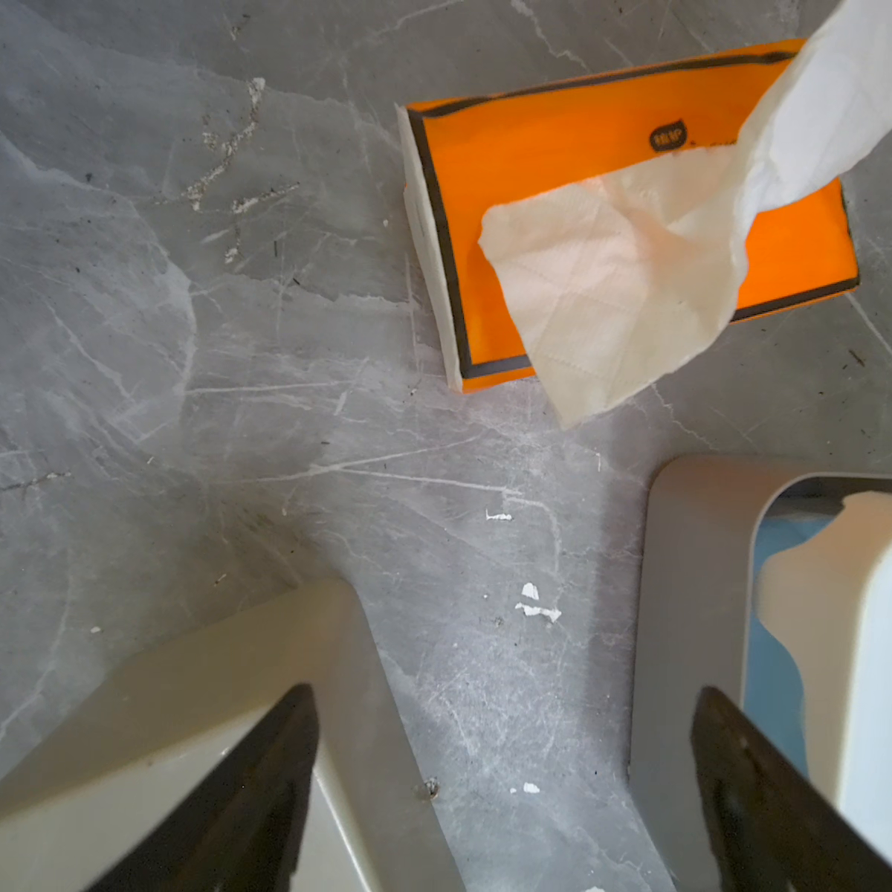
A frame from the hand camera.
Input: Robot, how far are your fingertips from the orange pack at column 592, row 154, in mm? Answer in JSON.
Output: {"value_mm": 147}
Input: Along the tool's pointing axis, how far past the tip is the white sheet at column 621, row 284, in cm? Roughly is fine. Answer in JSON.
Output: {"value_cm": 8}
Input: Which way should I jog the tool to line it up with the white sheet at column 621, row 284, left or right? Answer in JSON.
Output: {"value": "right"}
